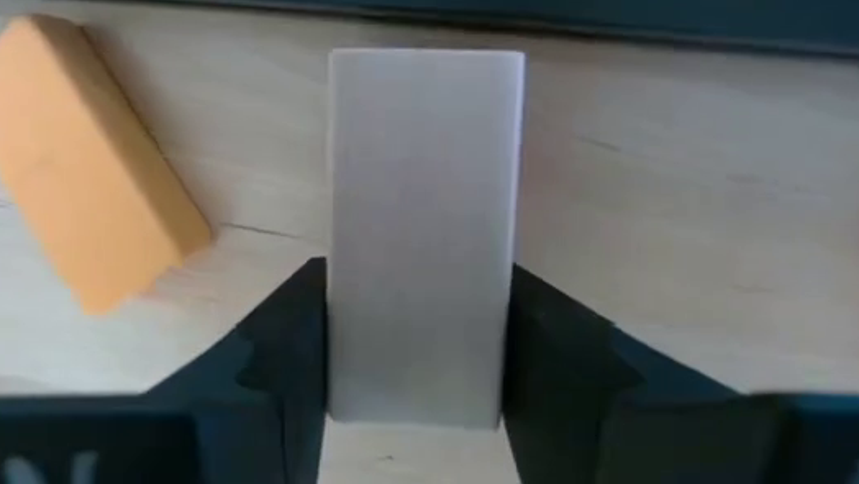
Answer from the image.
The pale wooden block at (427, 105) — how wide is it in reality?
A) 9.6 centimeters
B) 2.7 centimeters
C) 4.1 centimeters
D) 6.3 centimeters
Answer: B) 2.7 centimeters
Roughly how long would you say the pale wooden block at (427, 105) is?
A) 5.7 centimeters
B) 9.8 centimeters
Answer: A) 5.7 centimeters
Which is further off, the orange block at (36, 99) or the pale wooden block at (427, 105)?
A) the pale wooden block
B) the orange block
Answer: B) the orange block
how far is it the orange block at (36, 99) to the pale wooden block at (427, 105)
A) 16.7 centimeters
B) 8.1 centimeters
Answer: B) 8.1 centimeters
